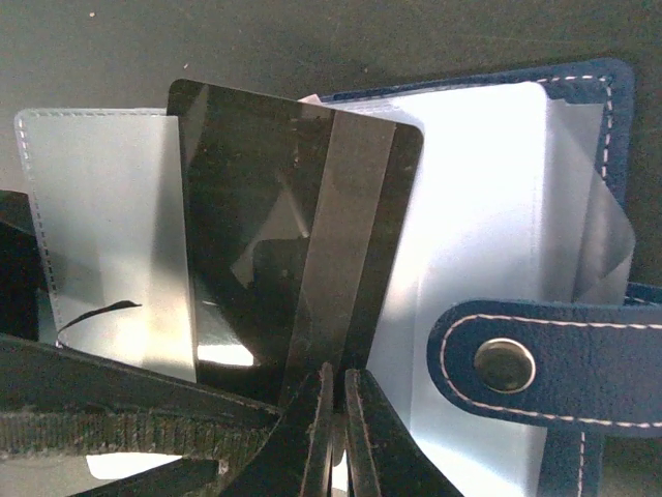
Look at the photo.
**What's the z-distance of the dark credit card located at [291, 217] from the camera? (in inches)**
3.7

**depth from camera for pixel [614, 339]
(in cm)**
6.5

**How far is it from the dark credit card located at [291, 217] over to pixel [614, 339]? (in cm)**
6.6

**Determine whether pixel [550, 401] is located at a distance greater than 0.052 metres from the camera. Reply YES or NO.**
YES

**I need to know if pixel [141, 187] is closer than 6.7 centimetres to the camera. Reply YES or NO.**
NO

